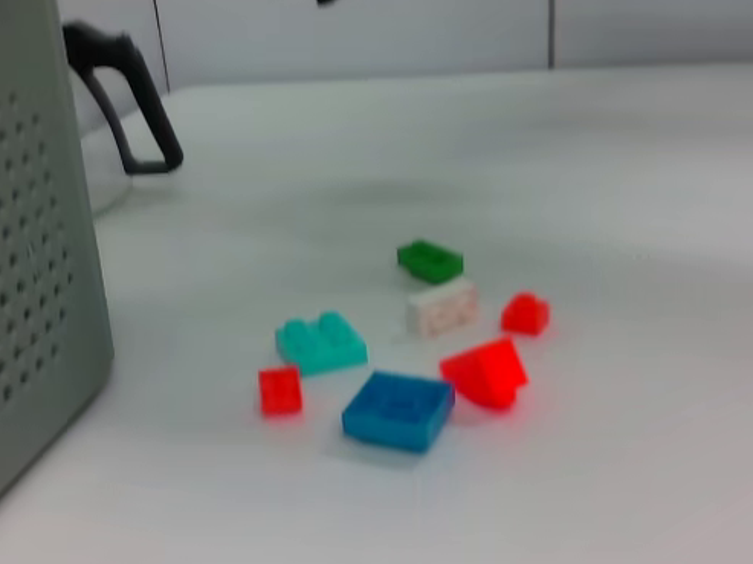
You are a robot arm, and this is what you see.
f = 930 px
[INFO] the small red block at (281,392) distance to camera (centimeters): 35.5
[INFO] the small red block at (281,392) breadth (centimeters): 1.5
[INFO] the small white block at (443,307) span across (centimeters): 1.9
